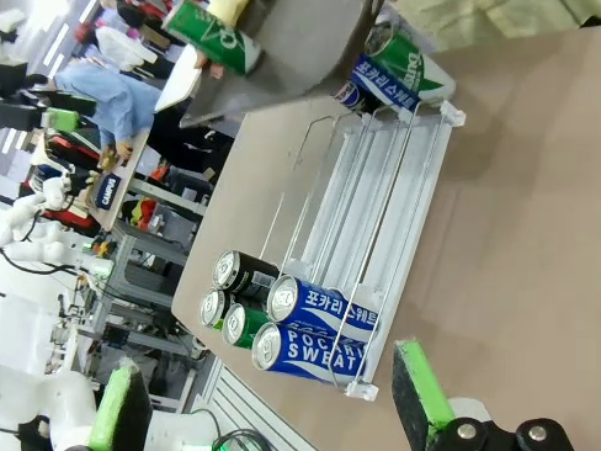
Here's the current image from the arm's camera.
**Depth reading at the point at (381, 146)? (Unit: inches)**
25.7

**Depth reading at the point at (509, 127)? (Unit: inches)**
19.0

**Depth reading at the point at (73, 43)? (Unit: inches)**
162.1

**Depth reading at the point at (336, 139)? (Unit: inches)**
29.9

